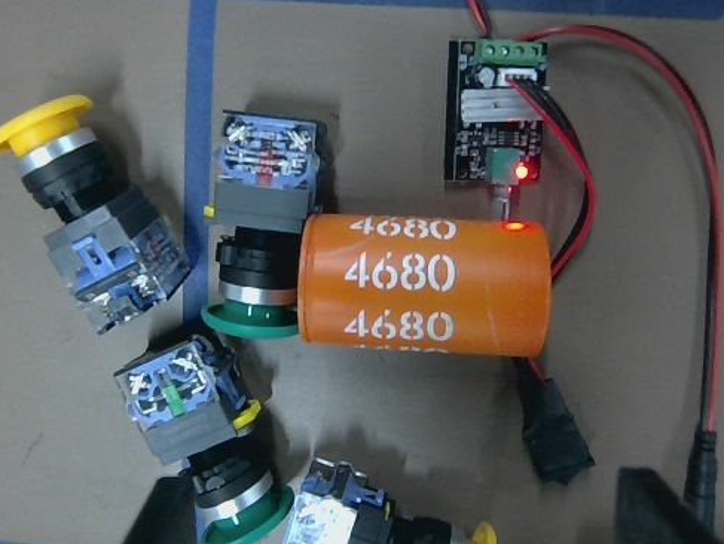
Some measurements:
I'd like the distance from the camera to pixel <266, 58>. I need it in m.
0.251 m
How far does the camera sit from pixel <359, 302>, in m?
0.221 m
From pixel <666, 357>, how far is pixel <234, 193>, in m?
0.172 m
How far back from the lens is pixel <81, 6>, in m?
0.251 m
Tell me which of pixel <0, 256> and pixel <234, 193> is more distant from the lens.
pixel <0, 256>
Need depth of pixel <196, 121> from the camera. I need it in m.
0.257 m
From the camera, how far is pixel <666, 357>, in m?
0.265 m
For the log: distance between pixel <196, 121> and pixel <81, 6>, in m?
0.060 m
